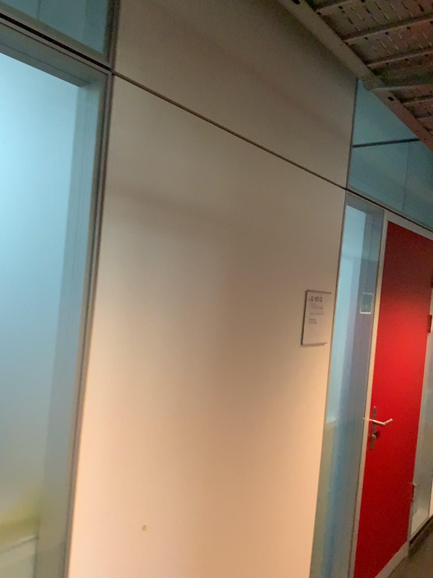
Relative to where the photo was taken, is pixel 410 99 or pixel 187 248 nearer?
pixel 187 248

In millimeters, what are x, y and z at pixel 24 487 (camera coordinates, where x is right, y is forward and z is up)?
(-454, 1143, -487)

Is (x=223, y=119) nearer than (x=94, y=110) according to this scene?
No

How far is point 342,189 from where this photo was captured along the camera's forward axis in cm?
207

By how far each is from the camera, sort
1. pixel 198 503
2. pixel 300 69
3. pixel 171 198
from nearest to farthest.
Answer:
1. pixel 171 198
2. pixel 198 503
3. pixel 300 69

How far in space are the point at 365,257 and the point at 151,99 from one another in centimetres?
162

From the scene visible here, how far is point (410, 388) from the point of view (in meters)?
2.92

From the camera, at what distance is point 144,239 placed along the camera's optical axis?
3.90ft

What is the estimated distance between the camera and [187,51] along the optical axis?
4.12 feet

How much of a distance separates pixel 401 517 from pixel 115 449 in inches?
105

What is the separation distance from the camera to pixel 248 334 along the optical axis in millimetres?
1570

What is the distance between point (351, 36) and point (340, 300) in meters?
1.42

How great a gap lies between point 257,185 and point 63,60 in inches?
28.6

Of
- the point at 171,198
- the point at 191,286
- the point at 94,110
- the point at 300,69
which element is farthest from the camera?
the point at 300,69

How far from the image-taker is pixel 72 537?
1.09 metres

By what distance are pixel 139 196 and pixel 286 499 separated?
1335 millimetres

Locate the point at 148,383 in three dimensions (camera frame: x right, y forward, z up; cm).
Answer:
(-17, 124, -26)

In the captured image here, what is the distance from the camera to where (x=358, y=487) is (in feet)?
8.19

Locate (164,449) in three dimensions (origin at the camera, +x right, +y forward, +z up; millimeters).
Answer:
(-138, 1302, -451)

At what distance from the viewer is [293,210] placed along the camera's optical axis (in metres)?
1.75

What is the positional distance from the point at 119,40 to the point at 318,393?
152 cm

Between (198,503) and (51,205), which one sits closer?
(51,205)

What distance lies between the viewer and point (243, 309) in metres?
1.54
